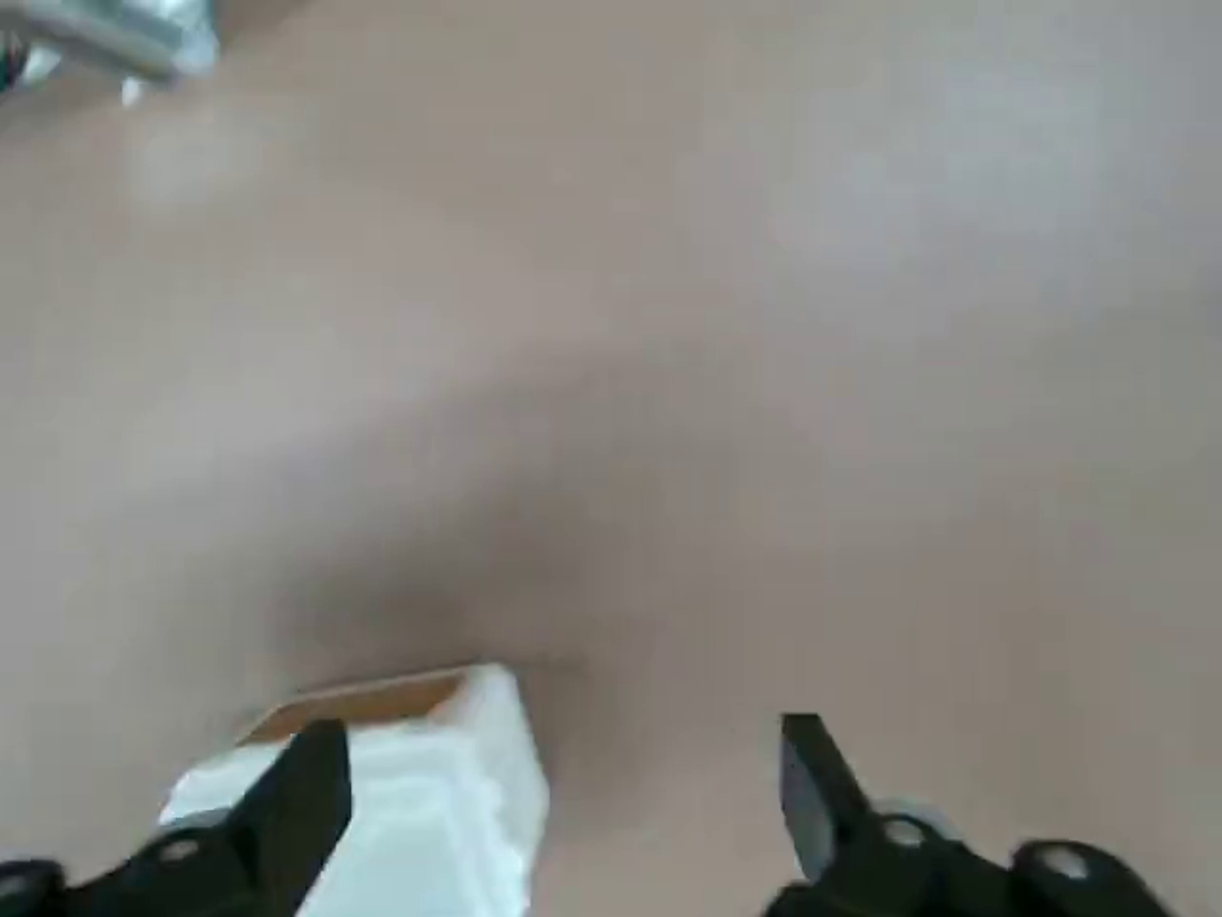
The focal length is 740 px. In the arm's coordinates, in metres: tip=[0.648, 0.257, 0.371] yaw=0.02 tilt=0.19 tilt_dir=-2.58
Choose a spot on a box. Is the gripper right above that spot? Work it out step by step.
Box: pixel (409, 801)
Spot straight below the gripper: (691, 428)
Gap right in the image ≈ -0.155 m
Gap up in the image ≈ -0.205 m
Image right, in the arm's axes = (cos(yaw), sin(yaw)) = (cos(0.02), sin(0.02)) = (1.000, 0.020)
Image up, in the arm's axes = (-sin(yaw), cos(yaw)) = (-0.020, 1.000)
Move = gap right × image right + gap up × image up = -0.155 × (1.000, 0.020) + (-0.205) × (-0.020, 1.000) = (-0.151, -0.208) m
Target = tip + move = (0.648, 0.257) + (-0.151, -0.208) = (0.497, 0.049) m
Length of the move = √((-0.151)² + (-0.208)²) = 0.257 m
Lined up (within 0.02 m)? 0.257 ≥ 0.02, so no
